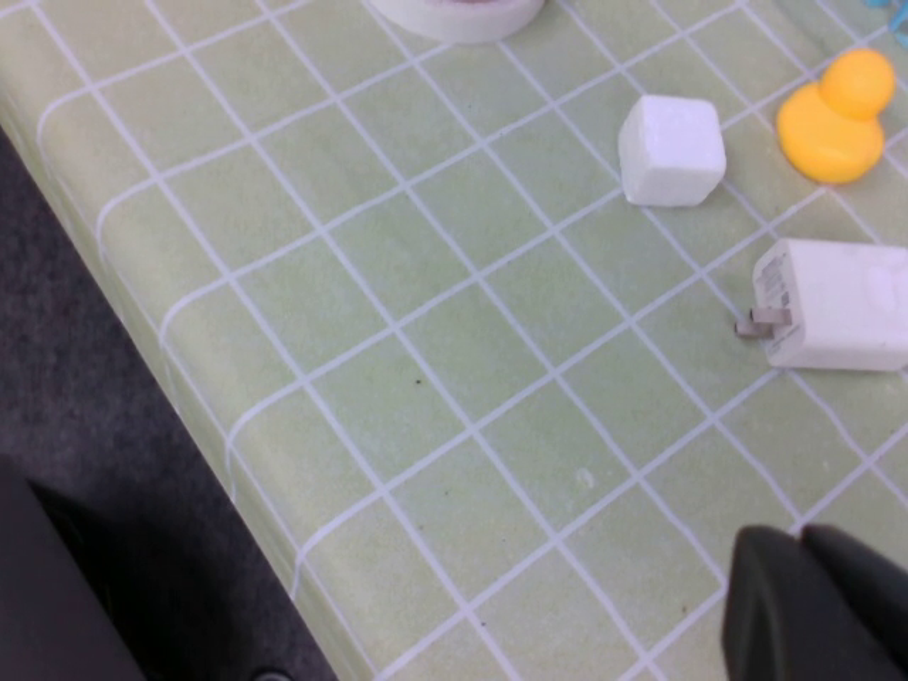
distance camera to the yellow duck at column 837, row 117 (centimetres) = 36.3
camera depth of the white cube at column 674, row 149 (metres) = 0.338
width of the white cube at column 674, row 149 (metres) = 0.042
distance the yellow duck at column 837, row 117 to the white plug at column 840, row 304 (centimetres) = 9.3
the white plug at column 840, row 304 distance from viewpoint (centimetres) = 32.1
